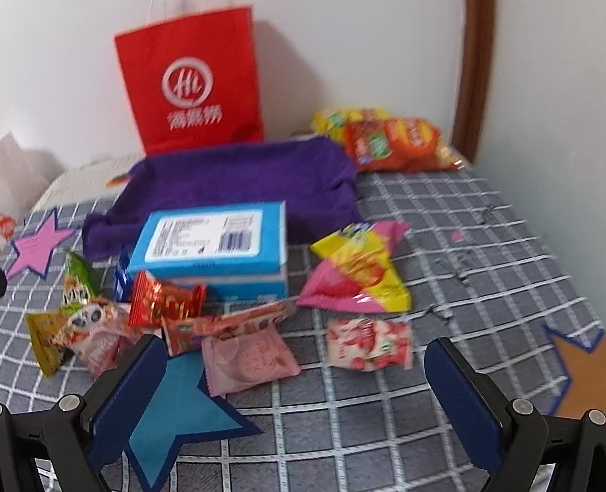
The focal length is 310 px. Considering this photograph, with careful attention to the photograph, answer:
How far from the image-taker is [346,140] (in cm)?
48.5

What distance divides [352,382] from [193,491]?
0.508 feet

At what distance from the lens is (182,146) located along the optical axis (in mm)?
510

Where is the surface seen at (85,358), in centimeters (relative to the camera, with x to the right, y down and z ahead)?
(-18.2, 9.4, 20.1)

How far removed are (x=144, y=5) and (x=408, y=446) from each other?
2.461ft

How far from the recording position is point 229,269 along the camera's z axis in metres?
0.273

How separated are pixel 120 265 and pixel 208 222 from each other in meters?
0.107

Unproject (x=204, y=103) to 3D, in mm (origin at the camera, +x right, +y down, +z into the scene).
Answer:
(-162, -237, 461)

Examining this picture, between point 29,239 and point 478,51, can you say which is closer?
point 29,239

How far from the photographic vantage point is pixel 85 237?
0.347 m

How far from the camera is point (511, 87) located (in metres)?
0.469

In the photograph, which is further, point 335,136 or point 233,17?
point 335,136

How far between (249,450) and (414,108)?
0.708 metres

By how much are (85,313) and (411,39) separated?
723 mm

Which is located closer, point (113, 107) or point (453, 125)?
point (113, 107)

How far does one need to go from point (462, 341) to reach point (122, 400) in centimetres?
27.3

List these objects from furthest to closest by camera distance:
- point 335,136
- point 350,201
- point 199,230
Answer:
point 335,136 → point 350,201 → point 199,230

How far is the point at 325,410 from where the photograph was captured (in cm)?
21.8

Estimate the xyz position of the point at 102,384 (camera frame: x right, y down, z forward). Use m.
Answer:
(-0.057, 0.039, 0.069)

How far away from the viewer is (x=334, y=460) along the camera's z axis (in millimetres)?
189

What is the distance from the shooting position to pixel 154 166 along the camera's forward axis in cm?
48.2

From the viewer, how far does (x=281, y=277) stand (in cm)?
28.2

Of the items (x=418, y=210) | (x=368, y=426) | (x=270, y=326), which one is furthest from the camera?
(x=418, y=210)
